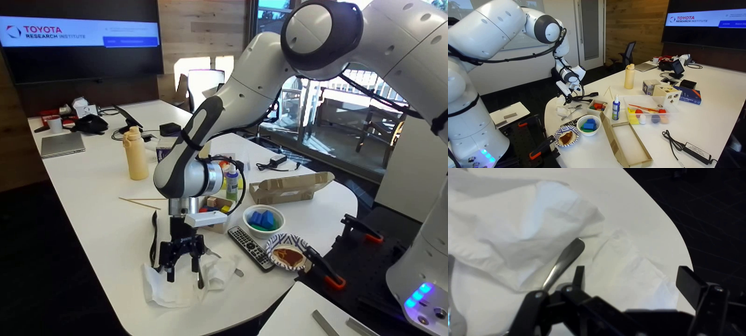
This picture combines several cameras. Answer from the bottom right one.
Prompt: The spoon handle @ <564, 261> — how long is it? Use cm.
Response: About 6.4 cm

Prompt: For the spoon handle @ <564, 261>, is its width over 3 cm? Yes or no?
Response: No

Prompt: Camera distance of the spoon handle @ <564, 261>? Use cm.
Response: About 18.7 cm

